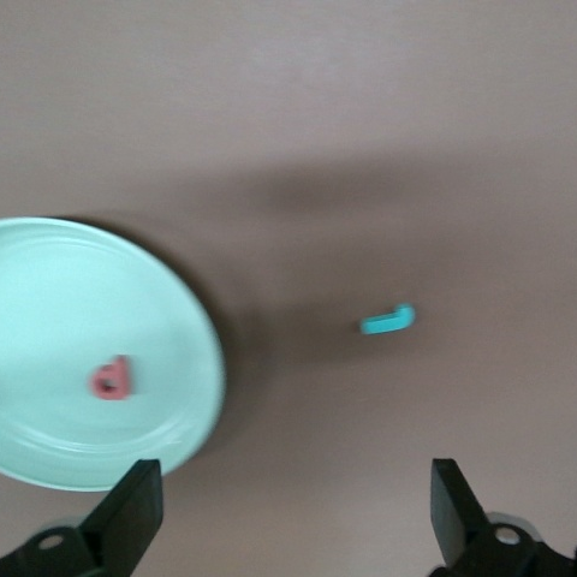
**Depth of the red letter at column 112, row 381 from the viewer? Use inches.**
12.7 in

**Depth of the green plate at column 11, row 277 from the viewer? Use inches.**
11.5 in

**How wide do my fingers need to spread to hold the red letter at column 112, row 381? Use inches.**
1.1 in

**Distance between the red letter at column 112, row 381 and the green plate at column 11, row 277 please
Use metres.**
0.093 m

